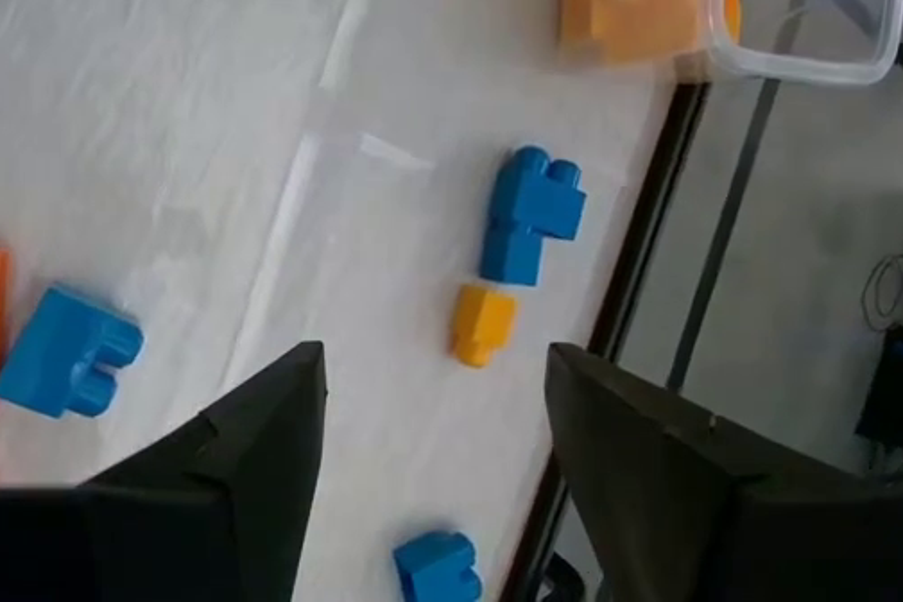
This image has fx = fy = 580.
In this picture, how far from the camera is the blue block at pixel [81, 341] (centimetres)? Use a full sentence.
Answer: Measured from the camera, the blue block at pixel [81, 341] is 31.6 centimetres away.
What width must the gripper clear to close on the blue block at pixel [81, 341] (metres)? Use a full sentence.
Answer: In reality, the blue block at pixel [81, 341] is 0.055 metres wide.
